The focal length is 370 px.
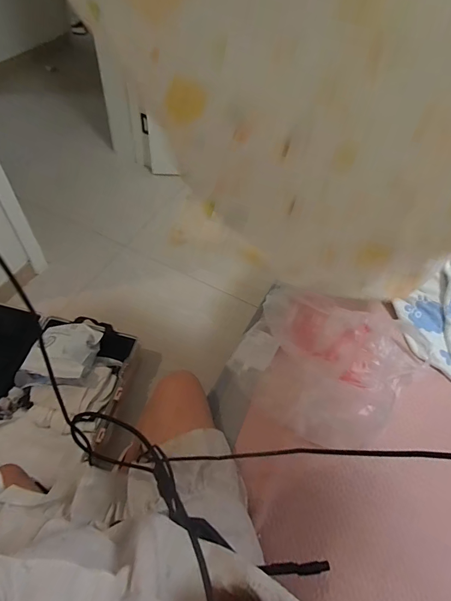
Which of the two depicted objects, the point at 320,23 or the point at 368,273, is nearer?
the point at 320,23

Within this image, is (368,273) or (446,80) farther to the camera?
(368,273)

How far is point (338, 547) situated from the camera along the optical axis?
58.1 cm

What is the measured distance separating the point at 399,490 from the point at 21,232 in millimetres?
1449

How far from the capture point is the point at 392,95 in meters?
0.445

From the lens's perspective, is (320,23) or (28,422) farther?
(28,422)

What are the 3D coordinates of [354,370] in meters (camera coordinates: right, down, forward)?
(0.253, 0.137, 0.728)

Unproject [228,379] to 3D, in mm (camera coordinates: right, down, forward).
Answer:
(6, 157, 737)

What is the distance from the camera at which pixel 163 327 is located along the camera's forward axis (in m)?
1.788

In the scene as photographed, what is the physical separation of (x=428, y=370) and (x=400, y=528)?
0.295 m

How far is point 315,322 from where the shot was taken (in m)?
0.784

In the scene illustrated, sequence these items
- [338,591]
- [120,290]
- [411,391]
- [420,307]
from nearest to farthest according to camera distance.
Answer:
[338,591], [411,391], [420,307], [120,290]

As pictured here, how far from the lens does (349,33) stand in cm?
39.8

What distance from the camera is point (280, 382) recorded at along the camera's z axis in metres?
0.686

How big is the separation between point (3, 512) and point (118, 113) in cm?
168.3

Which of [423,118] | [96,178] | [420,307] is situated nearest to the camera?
[423,118]

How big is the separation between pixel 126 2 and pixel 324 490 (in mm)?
706

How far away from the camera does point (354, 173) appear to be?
22.48 inches

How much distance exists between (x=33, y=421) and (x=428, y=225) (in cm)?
104.3

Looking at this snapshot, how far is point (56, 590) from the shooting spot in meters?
0.228

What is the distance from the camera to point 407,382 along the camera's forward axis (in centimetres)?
73.0

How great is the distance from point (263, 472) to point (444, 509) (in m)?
0.291

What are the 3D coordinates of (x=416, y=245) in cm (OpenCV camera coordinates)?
(29.1, -8.3, 56.4)
